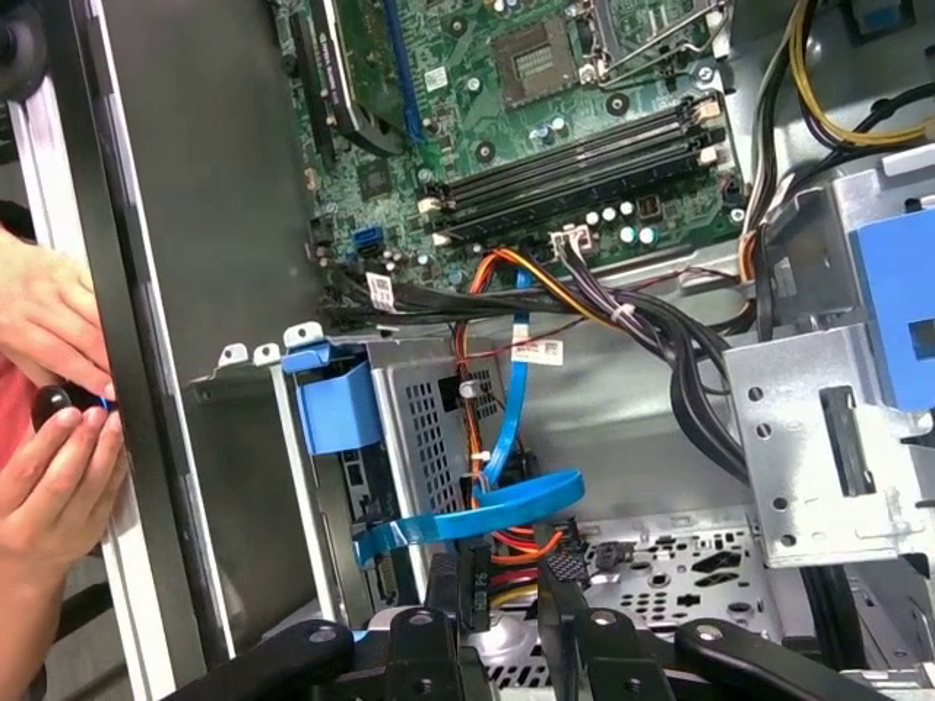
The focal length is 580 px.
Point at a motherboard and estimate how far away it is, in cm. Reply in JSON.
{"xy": [469, 127], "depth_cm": 33.2}
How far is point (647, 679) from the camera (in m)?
0.09
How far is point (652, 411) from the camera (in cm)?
32.1
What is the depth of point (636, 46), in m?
0.29
